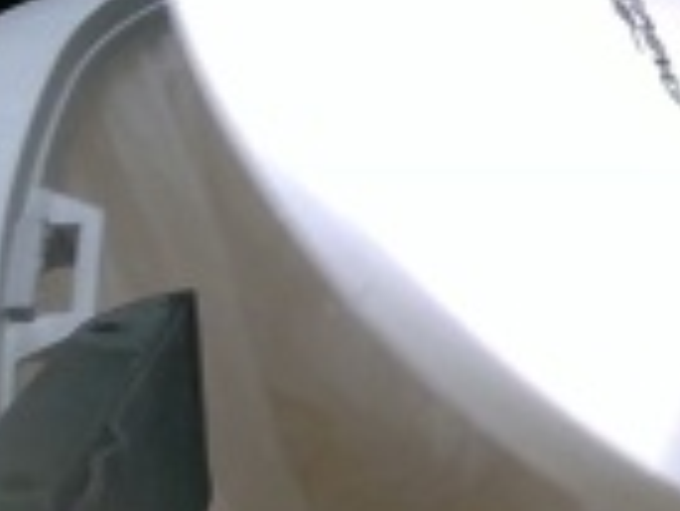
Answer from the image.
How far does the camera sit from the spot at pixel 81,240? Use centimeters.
18.8 centimeters

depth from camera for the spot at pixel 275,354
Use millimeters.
281 millimeters

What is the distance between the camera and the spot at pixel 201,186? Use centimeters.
25.2 centimeters

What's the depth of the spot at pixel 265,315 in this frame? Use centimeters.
27.4 centimeters

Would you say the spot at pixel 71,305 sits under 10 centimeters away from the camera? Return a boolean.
false

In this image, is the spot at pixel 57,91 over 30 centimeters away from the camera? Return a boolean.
false

